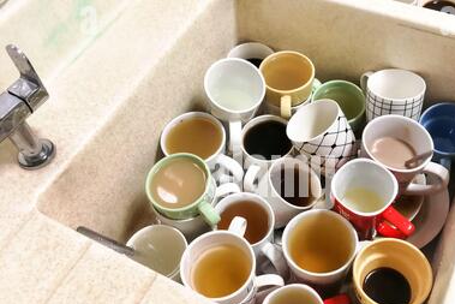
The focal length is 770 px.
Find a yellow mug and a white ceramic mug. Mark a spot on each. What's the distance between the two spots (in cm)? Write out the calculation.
Yellow mug: pixel (402, 266), depth ≈ 89.4 cm
White ceramic mug: pixel (247, 251), depth ≈ 88.8 cm
Offset across the image ≈ 18.2 cm
Depth offset = 89.4 - 88.8 = 0.6 cm
Distance = √(offset across the image² + depth offset²) = √(18.2² + 0.6²) = 18.2 cm
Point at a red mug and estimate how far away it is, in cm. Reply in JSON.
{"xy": [371, 188], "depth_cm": 94.1}
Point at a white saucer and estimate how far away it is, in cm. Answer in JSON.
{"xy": [430, 218], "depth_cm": 95.6}
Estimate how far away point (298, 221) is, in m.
0.925
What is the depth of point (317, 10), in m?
0.993
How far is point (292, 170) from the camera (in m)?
0.967
